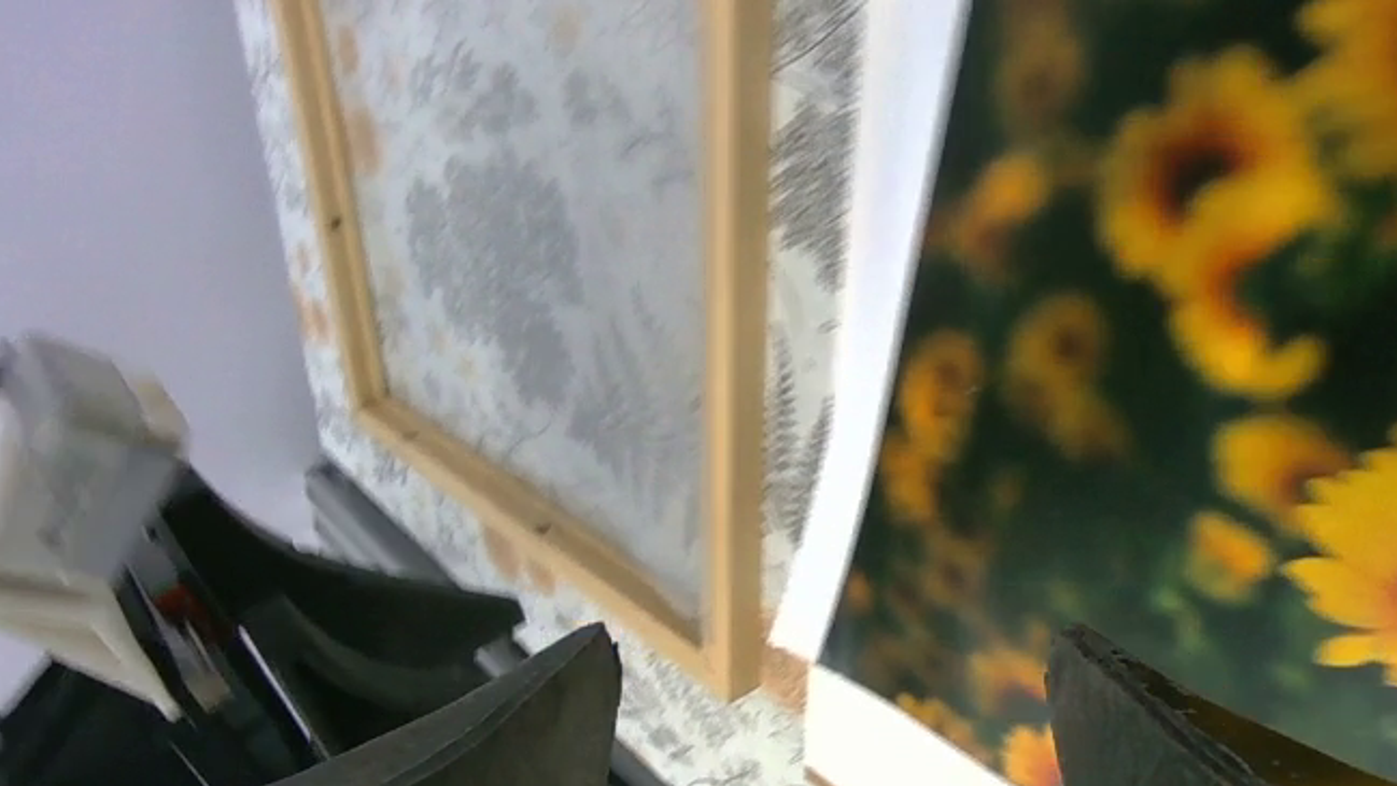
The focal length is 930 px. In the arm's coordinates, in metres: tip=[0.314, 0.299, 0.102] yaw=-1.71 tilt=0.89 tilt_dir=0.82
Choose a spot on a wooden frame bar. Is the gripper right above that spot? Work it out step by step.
Wooden frame bar: pixel (709, 640)
Spot straight below the gripper: (1129, 491)
Gap right in the picture: about -0.144 m
Gap up in the picture: about -0.092 m
Picture right, in the arm's axes = (cos(yaw), sin(yaw)) = (cos(-1.71), sin(-1.71)) = (-0.139, -0.990)
Picture up, in the arm's axes = (-sin(yaw), cos(yaw)) = (0.990, -0.139)
Move = gap right * picture right + gap up * picture up = -0.144 * (-0.139, -0.990) + (-0.092) * (0.990, -0.139) = (-0.071, 0.155) m
Target = tip + move = (0.314, 0.299) + (-0.071, 0.155) = (0.243, 0.454) m
Distance to move = sqrt((-0.071)^2 + 0.155^2) = 0.170 m
Lined up (within 0.02 m)? 0.170 >= 0.02, so no
